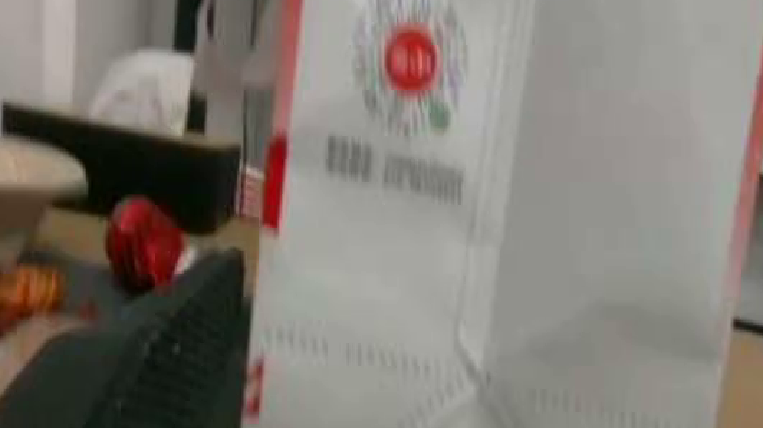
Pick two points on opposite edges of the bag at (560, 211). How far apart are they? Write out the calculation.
True span ~ 18.4 cm
Edge pixels: (273, 159), (745, 245)
Apparent span = sqrt((745 - 273)**2 + (245 - 159)**2) = 480 px
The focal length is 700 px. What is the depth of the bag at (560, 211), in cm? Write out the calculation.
Depth = focal length * true span / apparent span = 700 * 18.4 / 480 = 26.8 cm
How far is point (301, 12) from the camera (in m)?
0.267
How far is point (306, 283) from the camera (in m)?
0.282
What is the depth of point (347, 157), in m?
0.276
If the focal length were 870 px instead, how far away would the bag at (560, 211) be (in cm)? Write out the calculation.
Depth = focal length * true span / apparent span = 870 * 18.4 / 480 = 33.3 cm
